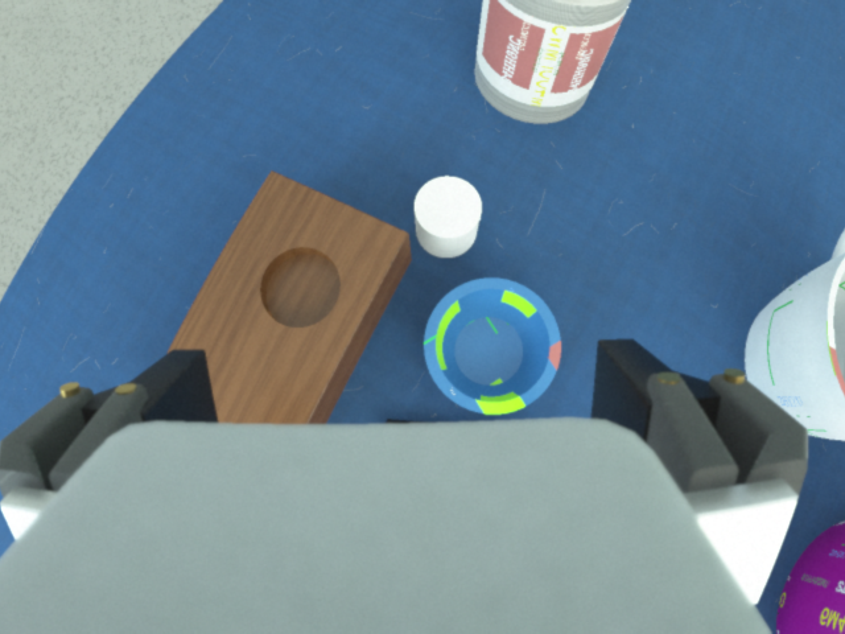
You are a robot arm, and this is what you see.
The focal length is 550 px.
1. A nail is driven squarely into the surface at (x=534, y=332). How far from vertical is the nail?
63 degrees.
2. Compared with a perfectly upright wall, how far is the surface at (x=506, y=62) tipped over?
0 degrees.
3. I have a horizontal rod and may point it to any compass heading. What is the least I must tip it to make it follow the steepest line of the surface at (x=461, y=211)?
0 degrees.
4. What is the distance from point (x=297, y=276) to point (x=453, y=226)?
6.2cm.
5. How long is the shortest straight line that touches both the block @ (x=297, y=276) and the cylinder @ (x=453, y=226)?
0.7cm.
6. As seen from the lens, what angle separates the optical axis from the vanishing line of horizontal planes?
78 degrees.
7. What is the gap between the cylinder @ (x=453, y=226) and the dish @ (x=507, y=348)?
1.7cm.
